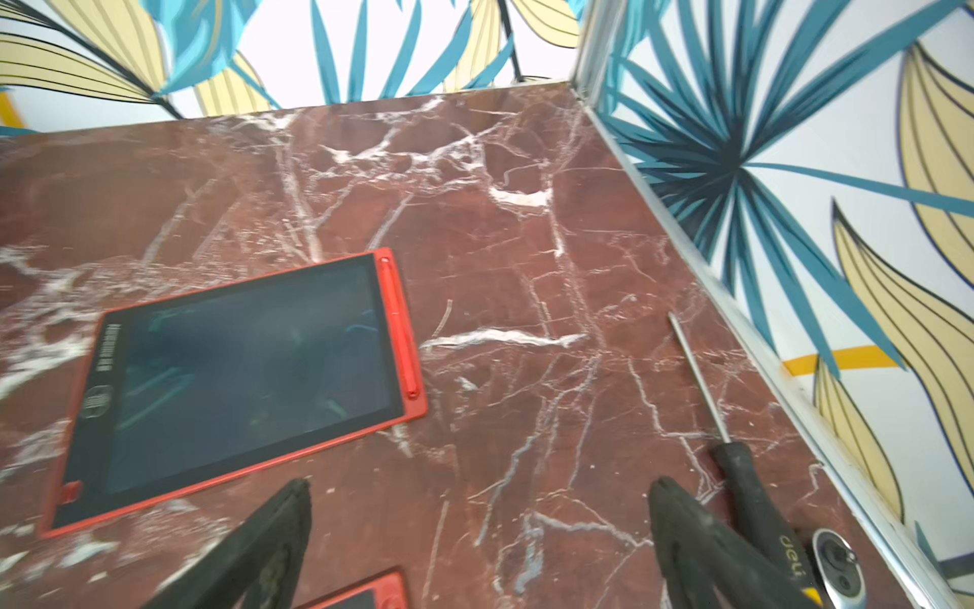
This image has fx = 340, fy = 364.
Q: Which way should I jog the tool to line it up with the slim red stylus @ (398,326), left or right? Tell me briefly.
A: Left!
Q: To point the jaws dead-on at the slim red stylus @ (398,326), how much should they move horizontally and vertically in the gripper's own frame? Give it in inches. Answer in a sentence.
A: The gripper should go 2.5 inches to the left and 2.0 inches down.
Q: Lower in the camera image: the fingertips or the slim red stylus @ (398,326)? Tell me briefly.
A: The fingertips are lower in the camera image.
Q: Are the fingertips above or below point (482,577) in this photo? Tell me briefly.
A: In the photo, the fingertips are above point (482,577).
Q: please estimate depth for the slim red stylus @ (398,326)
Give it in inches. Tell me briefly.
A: 10.6 inches or so.
